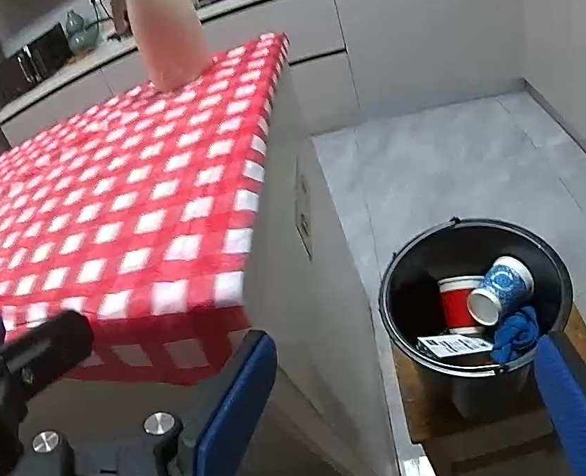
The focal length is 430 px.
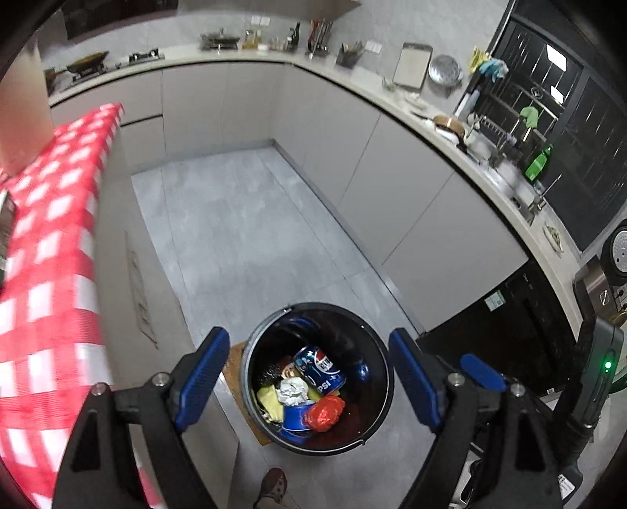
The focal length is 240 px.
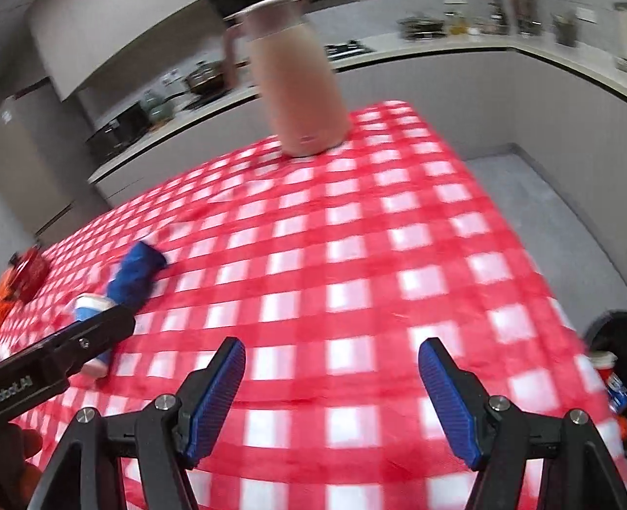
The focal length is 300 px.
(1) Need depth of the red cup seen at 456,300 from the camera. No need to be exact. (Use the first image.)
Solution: Roughly 601 millimetres
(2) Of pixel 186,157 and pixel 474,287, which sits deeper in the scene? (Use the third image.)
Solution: Pixel 186,157
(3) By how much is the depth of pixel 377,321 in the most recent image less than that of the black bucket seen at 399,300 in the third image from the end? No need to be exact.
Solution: 343 millimetres
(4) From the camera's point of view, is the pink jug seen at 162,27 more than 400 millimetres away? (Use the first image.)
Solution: Yes
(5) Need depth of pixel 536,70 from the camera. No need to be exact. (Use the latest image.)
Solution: Roughly 1036 millimetres
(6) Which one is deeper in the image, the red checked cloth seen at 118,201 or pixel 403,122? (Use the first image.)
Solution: Pixel 403,122
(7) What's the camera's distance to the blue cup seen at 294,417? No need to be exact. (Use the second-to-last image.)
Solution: Roughly 413 millimetres
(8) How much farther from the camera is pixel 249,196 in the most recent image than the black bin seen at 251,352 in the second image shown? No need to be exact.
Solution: 114 millimetres
